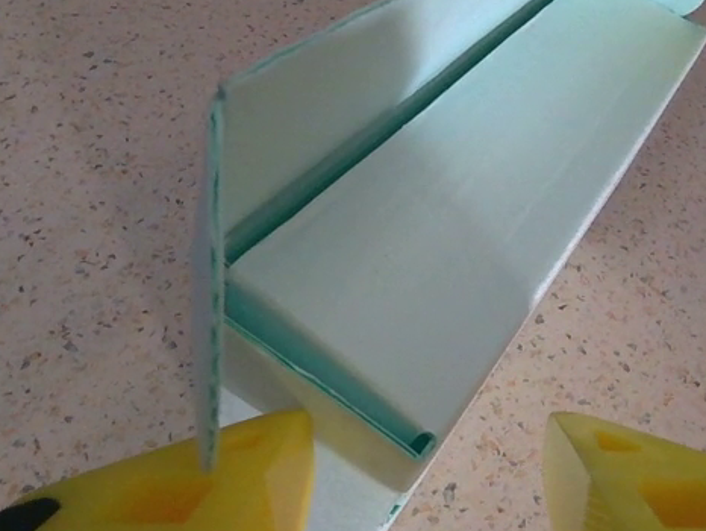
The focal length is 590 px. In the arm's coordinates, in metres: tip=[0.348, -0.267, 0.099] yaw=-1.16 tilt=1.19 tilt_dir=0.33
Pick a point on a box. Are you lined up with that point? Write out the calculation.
Box: pixel (464, 211)
Spot straight below the gripper: (427, 442)
Gap right in the image ≈ 0.003 m
Gap up in the image ≈ 0.035 m
Image right, in the arm's axes = (cos(yaw), sin(yaw)) = (cos(-1.16), sin(-1.16)) = (0.399, -0.917)
Image up, in the arm's axes = (-sin(yaw), cos(yaw)) = (0.917, 0.399)
Move = gap right × image right + gap up × image up = 0.003 × (0.399, -0.917) + 0.035 × (0.917, 0.399) = (0.033, 0.011) m
Goal = tip + move = (0.348, -0.267) + (0.033, 0.011) = (0.381, -0.256) m
Distance to move = √(0.033² + 0.011²) = 0.035 m
Lined up (within 0.02 m)? 0.035 ≥ 0.02, so no
